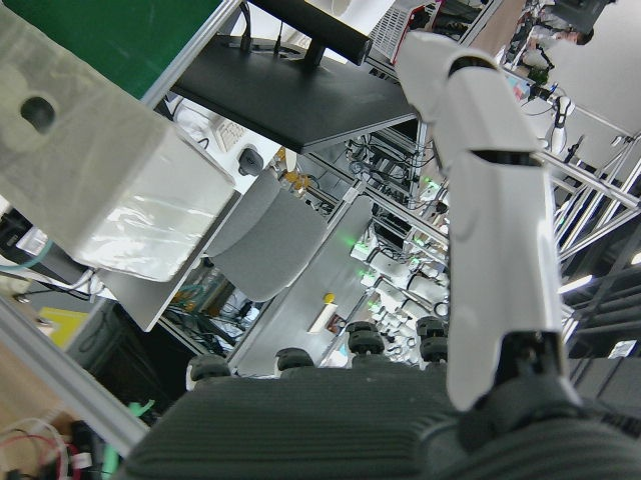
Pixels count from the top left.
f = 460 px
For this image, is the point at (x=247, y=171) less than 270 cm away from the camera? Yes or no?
Yes
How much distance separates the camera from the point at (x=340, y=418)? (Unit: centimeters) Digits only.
11.1
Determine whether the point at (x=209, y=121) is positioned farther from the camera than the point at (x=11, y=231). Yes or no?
Yes
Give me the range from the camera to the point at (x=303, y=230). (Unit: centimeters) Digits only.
177.4
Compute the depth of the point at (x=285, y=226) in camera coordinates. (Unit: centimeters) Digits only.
177.1
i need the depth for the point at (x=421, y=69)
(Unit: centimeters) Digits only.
14.0
